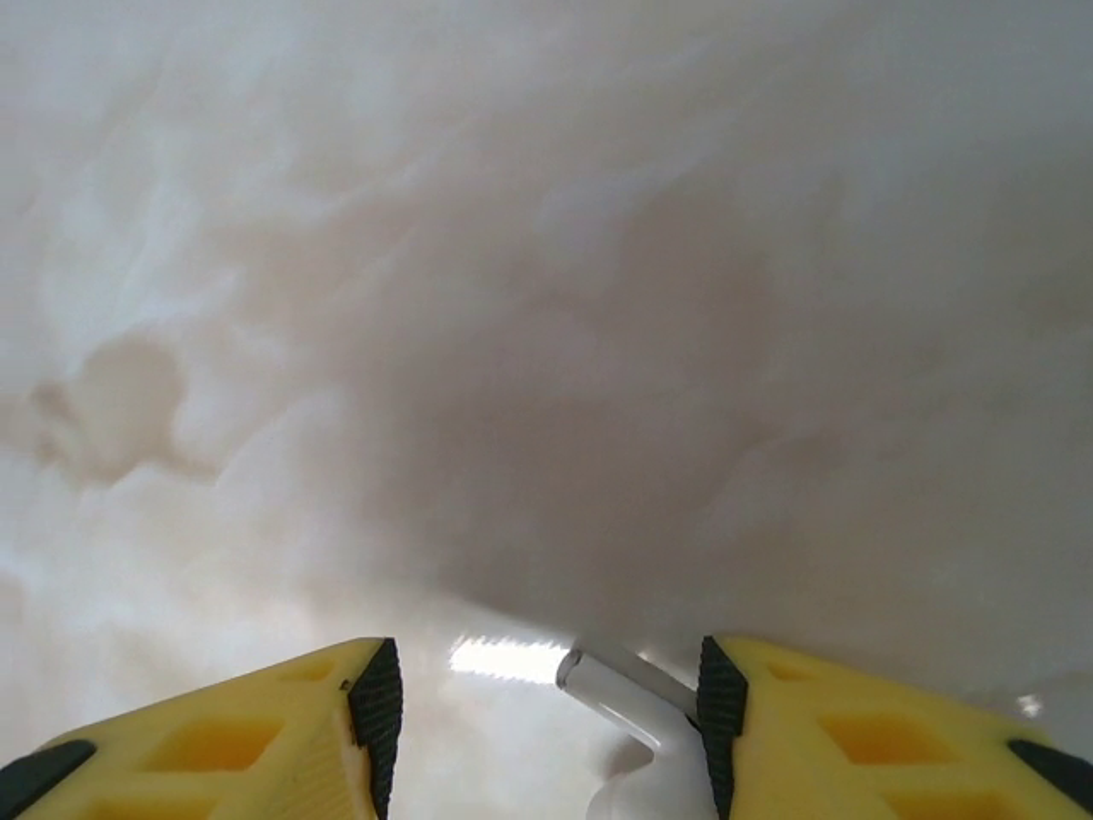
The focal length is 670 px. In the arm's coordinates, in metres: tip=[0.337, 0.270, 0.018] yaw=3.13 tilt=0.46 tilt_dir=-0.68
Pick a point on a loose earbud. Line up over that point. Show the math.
Loose earbud: at (629, 692)
Spot straight below the gripper: (569, 645)
Error right in the picture ≈ 0.010 m
Error up in the picture ≈ -0.005 m
Picture right, in the arm's axes = (cos(yaw), sin(yaw)) = (cos(3.13), sin(3.13)) = (-1.000, 0.012)
Picture up, in the arm's axes = (-sin(yaw), cos(yaw)) = (-0.012, -1.000)
Move = error right × picture right + error up × picture up = 0.010 × (-1.000, 0.012) + (-0.005) × (-0.012, -1.000) = (-0.010, 0.005) m
Goal = tip + move = (0.337, 0.270) + (-0.010, 0.005) = (0.327, 0.275) m
Length of the move = √((-0.010)² + 0.005²) = 0.011 m
Lined up already (within 0.02 m)? 0.011 < 0.02, so yes
